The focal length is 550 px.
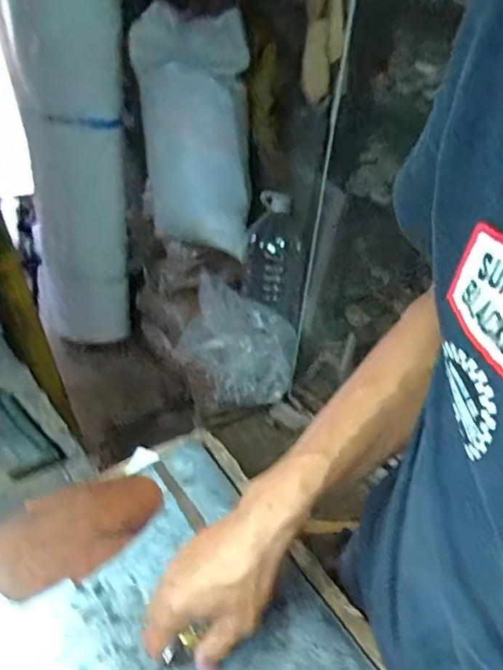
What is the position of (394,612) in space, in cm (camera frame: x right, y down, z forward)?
(9.9, 19.4, 34.4)

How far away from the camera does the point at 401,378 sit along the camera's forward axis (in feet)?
1.292

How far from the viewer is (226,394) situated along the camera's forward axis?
1802mm

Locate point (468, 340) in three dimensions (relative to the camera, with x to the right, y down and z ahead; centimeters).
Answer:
(9.7, 0.4, 24.0)

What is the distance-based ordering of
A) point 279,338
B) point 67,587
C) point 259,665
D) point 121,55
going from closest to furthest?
point 259,665
point 67,587
point 279,338
point 121,55

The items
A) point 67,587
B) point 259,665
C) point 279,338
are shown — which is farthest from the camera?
point 279,338

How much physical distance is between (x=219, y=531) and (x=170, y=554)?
126mm

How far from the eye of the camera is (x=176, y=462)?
559 mm

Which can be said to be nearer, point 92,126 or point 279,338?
point 279,338

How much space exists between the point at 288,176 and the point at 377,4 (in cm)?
53.7

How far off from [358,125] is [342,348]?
2.127 feet

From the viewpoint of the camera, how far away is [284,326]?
1811 millimetres

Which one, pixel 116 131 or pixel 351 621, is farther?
pixel 116 131

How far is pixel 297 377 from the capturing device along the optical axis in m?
1.873

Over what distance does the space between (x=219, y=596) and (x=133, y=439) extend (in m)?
1.565

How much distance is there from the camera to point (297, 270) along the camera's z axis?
1851mm

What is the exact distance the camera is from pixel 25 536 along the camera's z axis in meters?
0.503

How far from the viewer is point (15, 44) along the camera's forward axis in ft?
5.582

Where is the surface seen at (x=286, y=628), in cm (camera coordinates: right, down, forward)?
(2.6, 23.8, 40.7)

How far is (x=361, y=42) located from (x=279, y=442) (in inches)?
43.64

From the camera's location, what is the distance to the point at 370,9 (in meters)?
1.498

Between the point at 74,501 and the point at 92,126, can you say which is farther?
the point at 92,126

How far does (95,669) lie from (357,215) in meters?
1.585
